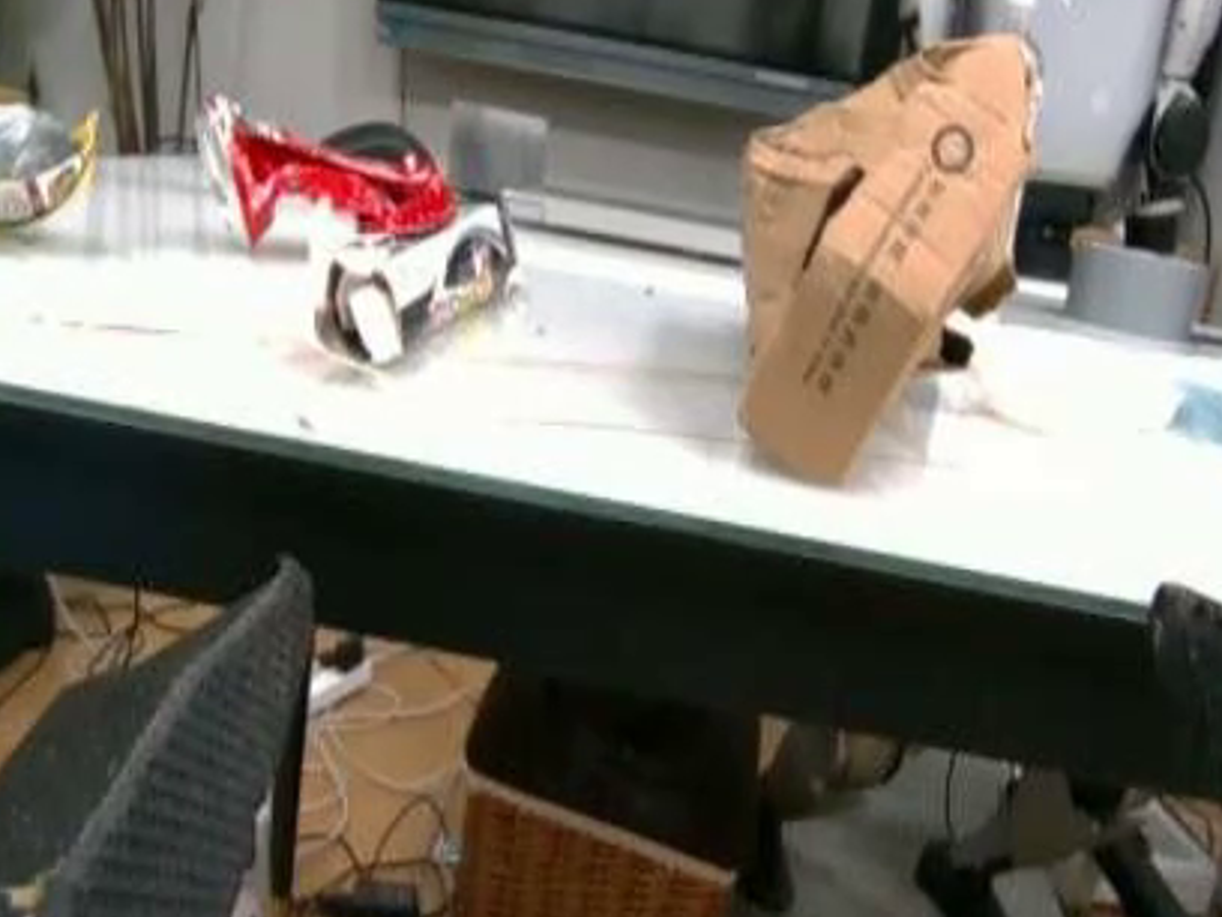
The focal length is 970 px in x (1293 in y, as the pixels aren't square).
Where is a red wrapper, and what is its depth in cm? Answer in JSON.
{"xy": [259, 163], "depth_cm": 46.7}
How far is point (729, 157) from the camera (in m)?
2.49
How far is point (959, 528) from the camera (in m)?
0.28
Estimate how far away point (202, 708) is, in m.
0.09
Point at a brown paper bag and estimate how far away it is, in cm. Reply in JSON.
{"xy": [885, 193], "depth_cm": 28.3}
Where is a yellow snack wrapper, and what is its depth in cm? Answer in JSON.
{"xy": [7, 163], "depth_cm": 39.8}
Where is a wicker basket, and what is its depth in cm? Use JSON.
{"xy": [570, 903], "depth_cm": 107.5}
